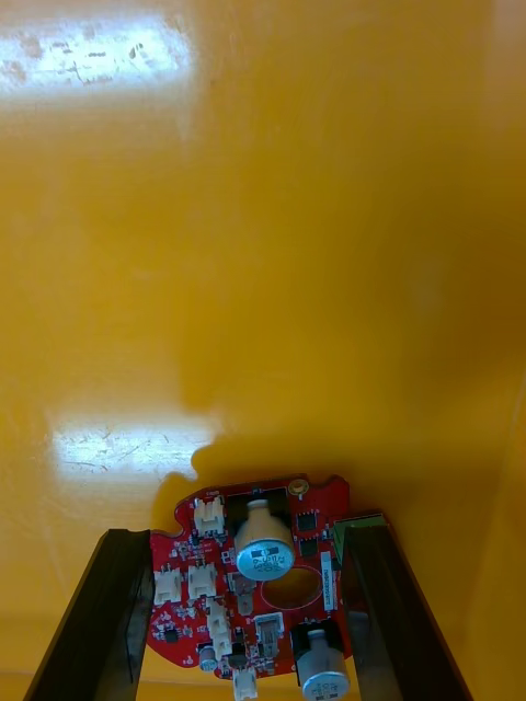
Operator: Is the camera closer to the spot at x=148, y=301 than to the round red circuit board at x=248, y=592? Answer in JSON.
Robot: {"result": true}
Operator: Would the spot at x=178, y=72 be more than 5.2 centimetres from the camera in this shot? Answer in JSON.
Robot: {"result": true}
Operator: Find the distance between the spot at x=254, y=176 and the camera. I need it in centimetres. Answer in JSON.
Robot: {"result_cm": 9.8}
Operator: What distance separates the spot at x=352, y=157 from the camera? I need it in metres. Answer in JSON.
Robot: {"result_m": 0.095}
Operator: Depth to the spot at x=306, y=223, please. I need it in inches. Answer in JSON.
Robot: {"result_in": 4.0}
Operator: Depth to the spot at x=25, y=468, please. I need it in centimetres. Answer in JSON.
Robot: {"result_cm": 13.9}
